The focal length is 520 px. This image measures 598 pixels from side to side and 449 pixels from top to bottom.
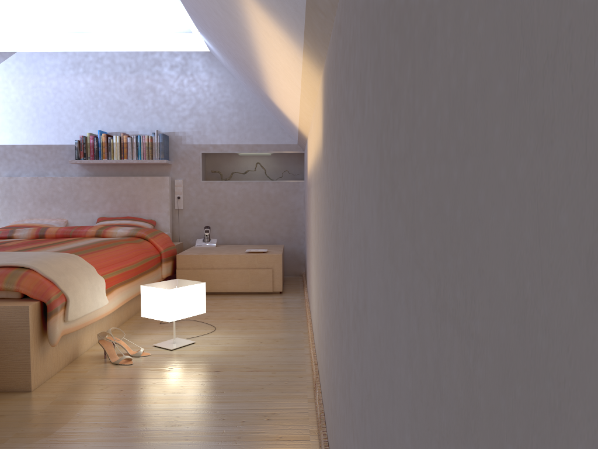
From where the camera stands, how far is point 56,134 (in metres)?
5.07

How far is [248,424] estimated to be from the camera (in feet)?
5.96

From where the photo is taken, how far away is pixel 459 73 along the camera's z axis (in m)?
0.32

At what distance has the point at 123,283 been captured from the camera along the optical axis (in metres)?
3.08

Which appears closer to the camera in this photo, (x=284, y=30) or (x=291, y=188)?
(x=284, y=30)

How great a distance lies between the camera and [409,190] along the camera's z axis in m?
0.46

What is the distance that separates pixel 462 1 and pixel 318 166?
1859 millimetres

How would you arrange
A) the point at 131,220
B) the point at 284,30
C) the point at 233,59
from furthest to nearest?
the point at 131,220 > the point at 233,59 > the point at 284,30

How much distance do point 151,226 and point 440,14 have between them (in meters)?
4.74

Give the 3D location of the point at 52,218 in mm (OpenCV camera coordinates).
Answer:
(-2387, -54, 5011)

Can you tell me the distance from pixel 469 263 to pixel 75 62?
216 inches

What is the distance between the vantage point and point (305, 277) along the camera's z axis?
477 cm

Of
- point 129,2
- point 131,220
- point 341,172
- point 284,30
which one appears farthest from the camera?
point 131,220

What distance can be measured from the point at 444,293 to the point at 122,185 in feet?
16.4

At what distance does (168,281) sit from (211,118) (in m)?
2.56

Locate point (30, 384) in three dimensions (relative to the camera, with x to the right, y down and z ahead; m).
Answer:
(-1.10, 0.66, 2.13)

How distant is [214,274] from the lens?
4202 millimetres

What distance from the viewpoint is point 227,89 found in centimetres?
506

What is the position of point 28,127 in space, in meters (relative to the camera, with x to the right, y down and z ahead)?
(-2.64, -0.95, 5.06)

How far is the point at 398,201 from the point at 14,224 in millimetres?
5138

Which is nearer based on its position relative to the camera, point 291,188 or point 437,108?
point 437,108

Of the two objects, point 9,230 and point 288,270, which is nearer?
point 9,230

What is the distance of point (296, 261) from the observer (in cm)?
516
